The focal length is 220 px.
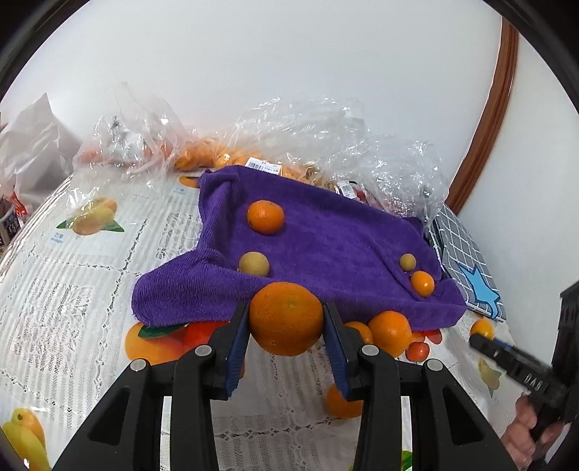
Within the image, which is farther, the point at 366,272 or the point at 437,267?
the point at 437,267

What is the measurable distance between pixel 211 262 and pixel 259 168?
0.242 metres

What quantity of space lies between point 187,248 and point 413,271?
31.0 centimetres

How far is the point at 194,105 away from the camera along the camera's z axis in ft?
1.098

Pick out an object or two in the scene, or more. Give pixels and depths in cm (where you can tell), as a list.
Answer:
- small orange [265,216]: 23.2 cm
- large orange [285,319]: 9.9 cm
- yellowish round fruit [254,263]: 18.1 cm
- table [65,290]
- purple towel [325,246]: 27.1 cm

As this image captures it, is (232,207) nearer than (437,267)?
Yes

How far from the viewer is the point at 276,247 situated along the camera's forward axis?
0.238 m

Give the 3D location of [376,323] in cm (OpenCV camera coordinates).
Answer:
(7.5, 5.9, 16.5)

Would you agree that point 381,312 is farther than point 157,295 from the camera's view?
Yes

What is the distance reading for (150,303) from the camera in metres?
0.129

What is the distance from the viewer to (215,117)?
1.168 ft

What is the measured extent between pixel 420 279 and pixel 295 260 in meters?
0.170

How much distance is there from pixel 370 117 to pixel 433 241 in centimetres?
31.1

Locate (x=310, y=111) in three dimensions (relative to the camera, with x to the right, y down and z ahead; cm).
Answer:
(4.6, -26.2, 35.6)

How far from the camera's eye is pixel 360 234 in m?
0.325

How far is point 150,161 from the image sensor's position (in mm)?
233

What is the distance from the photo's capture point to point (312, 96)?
1.231ft

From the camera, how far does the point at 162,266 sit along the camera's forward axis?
0.443ft
